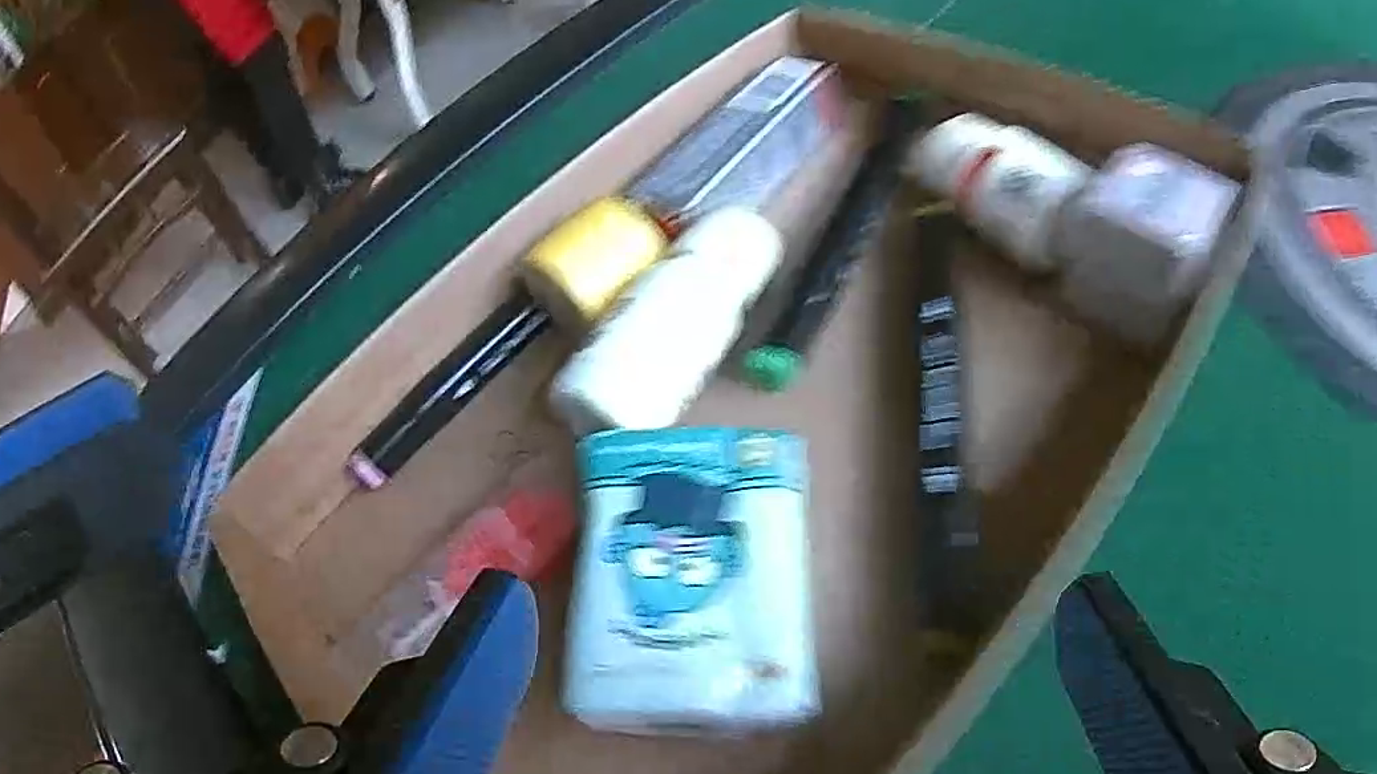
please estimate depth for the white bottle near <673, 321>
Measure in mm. 222 mm.
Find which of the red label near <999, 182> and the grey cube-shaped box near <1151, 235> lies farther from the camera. The red label.
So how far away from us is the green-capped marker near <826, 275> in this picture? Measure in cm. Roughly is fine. 25 cm.
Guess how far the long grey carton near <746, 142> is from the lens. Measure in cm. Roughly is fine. 27 cm.
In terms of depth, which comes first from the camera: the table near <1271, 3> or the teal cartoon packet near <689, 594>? The teal cartoon packet.
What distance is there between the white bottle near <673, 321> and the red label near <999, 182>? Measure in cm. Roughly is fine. 11 cm.
